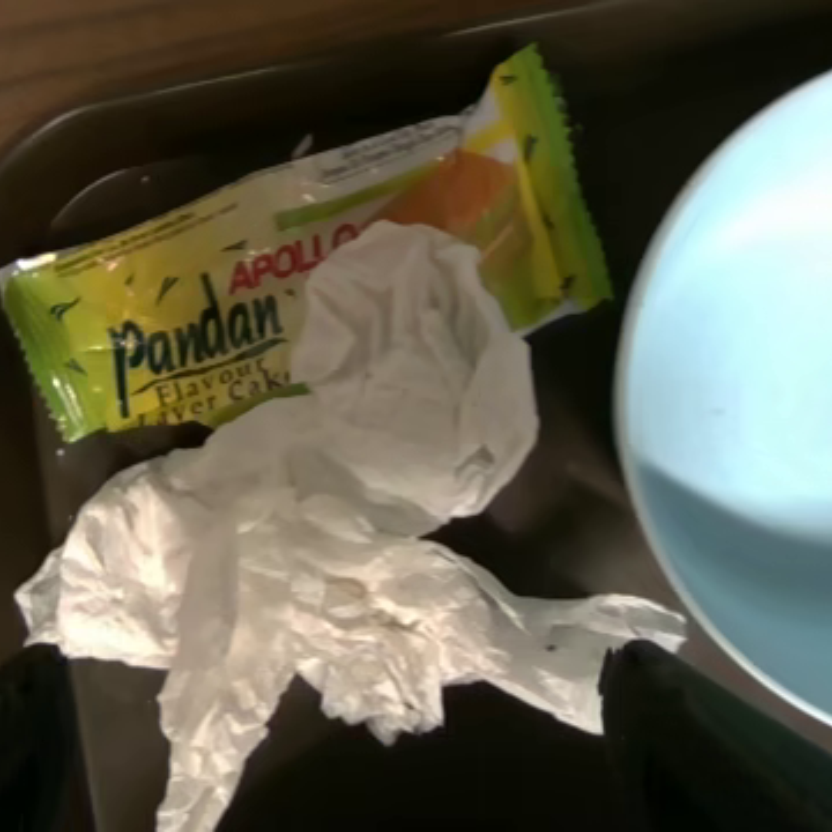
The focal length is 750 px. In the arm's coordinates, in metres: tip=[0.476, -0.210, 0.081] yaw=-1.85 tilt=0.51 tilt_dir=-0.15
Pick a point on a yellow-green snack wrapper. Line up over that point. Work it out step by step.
Yellow-green snack wrapper: at (156, 313)
Going straight down, the gripper lands at: (346, 605)
Gap right in the image ≈ -0.045 m
Gap up in the image ≈ 0.060 m
Image right, in the arm's axes = (cos(yaw), sin(yaw)) = (cos(-1.85), sin(-1.85)) = (-0.276, -0.961)
Image up, in the arm's axes = (-sin(yaw), cos(yaw)) = (0.961, -0.276)
Move = gap right · image right + gap up · image up = -0.045 · (-0.276, -0.961) + 0.060 · (0.961, -0.276) = (0.070, 0.027) m
Goal = tip + move = (0.476, -0.210) + (0.070, 0.027) = (0.546, -0.183) m
Distance to move = √(0.070² + 0.027²) = 0.075 m
Lined up before the move (within 0.02 m)? 0.075 ≥ 0.02, so no
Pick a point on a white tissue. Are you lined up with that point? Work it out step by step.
White tissue: at (243, 574)
Going straight down, the gripper lands at: (346, 605)
Gap right in the image ≈ -0.020 m
Gap up in the image ≈ 0.006 m
Image right, in the arm's axes = (cos(yaw), sin(yaw)) = (cos(-1.85), sin(-1.85)) = (-0.276, -0.961)
Image up, in the arm's axes = (-sin(yaw), cos(yaw)) = (0.961, -0.276)
Move = gap right · image right + gap up · image up = -0.020 · (-0.276, -0.961) + 0.006 · (0.961, -0.276) = (0.011, 0.018) m
Goal = tip + move = (0.476, -0.210) + (0.011, 0.018) = (0.487, -0.192) m
Distance to move = √(0.011² + 0.018²) = 0.021 m
Lined up (within 0.02 m)? 0.021 ≥ 0.02, so no
